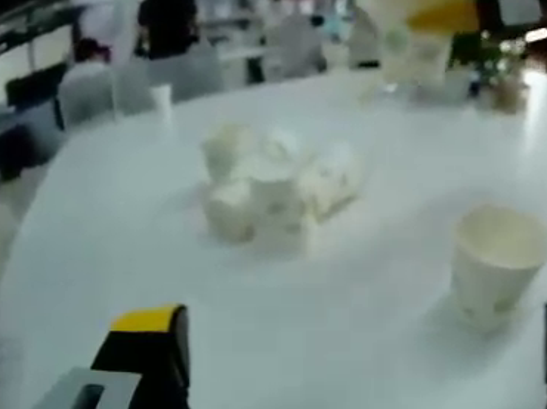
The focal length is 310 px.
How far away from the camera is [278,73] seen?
278.8cm

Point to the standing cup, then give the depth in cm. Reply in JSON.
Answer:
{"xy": [497, 267], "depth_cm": 15.3}

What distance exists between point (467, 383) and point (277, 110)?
76.1cm

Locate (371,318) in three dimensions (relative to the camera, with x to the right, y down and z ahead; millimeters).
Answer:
(75, 94, 235)

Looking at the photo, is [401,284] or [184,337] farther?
[401,284]

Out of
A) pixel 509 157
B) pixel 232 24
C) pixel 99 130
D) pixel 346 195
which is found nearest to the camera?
pixel 346 195

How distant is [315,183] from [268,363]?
191 millimetres

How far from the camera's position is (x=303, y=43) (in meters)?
2.453

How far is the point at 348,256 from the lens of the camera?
0.304m

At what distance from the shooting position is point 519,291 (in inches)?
6.31

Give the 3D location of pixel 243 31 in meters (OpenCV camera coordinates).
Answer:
(-0.644, -2.792, 4.664)

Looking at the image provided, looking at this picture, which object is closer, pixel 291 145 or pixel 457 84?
pixel 291 145

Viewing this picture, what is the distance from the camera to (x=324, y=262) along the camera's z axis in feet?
0.992

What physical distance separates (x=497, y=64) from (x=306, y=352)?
0.850 meters

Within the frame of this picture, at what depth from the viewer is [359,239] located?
1.057 feet

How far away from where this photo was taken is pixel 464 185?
0.378m

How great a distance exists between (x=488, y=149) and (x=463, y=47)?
0.359m

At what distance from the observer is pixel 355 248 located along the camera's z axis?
0.311 m
